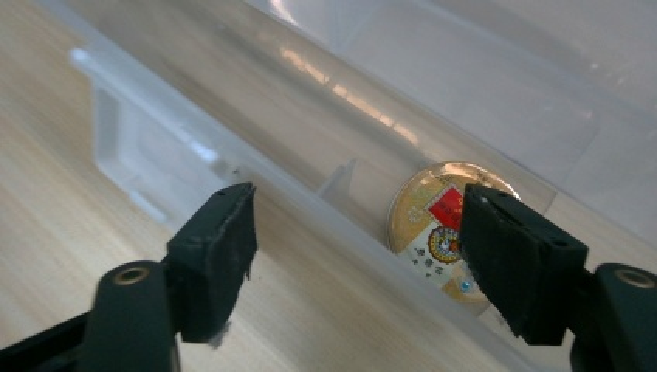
I want to know how far the spot at pixel [227, 293] is from the camera. Measure in cm.
7.2 cm
Work out how much farther the spot at pixel [262, 41] lies from the camera than the spot at pixel [264, 264] does. Measure in cm.
4.1 cm
How far back from the lens is the spot at pixel [584, 163] (cm)?
20.2 cm
The spot at pixel [262, 41] and the spot at pixel [264, 264]: distance (cm)?
14.6 cm
